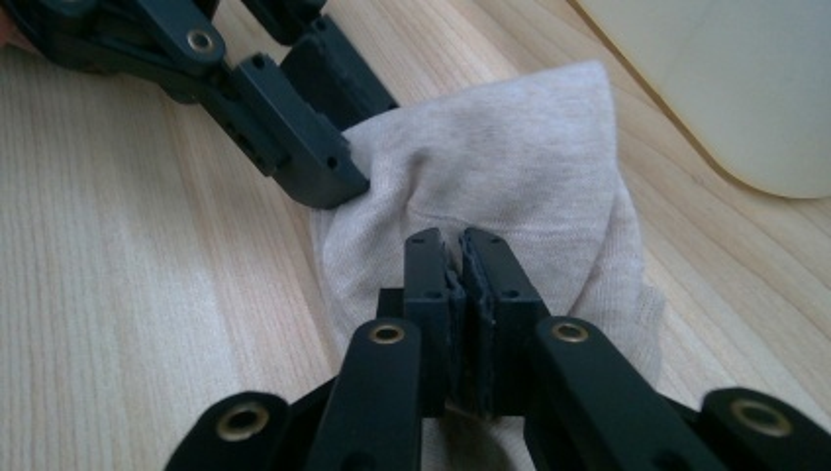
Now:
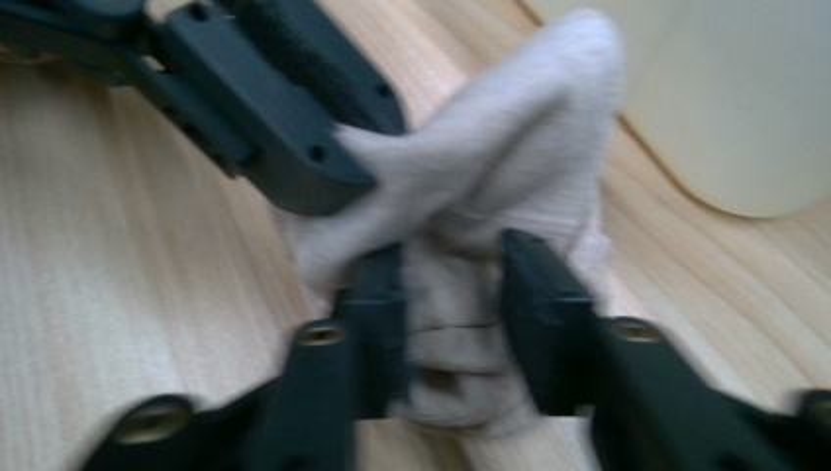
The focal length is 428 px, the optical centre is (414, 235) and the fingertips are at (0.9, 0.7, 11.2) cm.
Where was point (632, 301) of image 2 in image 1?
[663, 274]
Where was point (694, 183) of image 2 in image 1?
[732, 162]
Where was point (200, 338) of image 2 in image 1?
[244, 287]
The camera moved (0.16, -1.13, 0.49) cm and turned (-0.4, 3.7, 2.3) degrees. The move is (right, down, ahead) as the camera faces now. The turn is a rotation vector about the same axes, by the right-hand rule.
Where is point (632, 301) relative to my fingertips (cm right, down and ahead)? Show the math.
In image 1: (663, 274)
Lens distortion: small
Without the rotation = (663, 274) rotated by (0.4, -3.7, -2.3) degrees = (628, 261)
Shift in y = 261 - 301 = -40 px
Pixels from centre = 261 - 235 = 26 px
Depth = (focal length * move down - pixels from centre * move ahead) / shift = (428 * (-1.13) - 26 * 0.49) / (-40) = (-483.64 - 12.74) / (-40) = -496.38 / (-40) = 12.4 cm
Right of the camera = (x - centre x) * depth / focal length = (632 - 414) * 12.4 / 428 = 6.3 cm
Down from the camera = (y - centre y) * depth / focal length = (301 - 235) * 12.4 / 428 = 1.9 cm
Offset = (right, down, depth) - fingertips = (6.3, 1.9, 12.4) - (0.9, 0.7, 11.2) = (5.4, 1.2, 1.2) cm
Between the fingers? no
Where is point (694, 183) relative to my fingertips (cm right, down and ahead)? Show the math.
In image 1: (732, 162)
Lens distortion: small
Without the rotation = (732, 162) rotated by (0.4, -3.7, -2.3) degrees = (688, 151)
Shift in y = 151 - 183 = -32 px
Pixels from centre = 151 - 235 = -84 px
Depth = (focal length * move down - pixels from centre * move ahead) / shift = (428 * (-1.13) - (-84) * 0.49) / (-32) = (-483.64 - (-41.16)) / (-32) = -442.48 / (-32) = 13.8 cm
Right of the camera = (x - centre x) * depth / focal length = (694 - 414) * 13.8 / 428 = 9.0 cm
Down from the camera = (y - centre y) * depth / focal length = (183 - 235) * 13.8 / 428 = -1.7 cm
Offset = (right, down, depth) - fingertips = (9.0, -1.7, 13.8) - (0.9, 0.7, 11.2) = (8.1, -2.4, 2.6) cm
Between the fingers? no
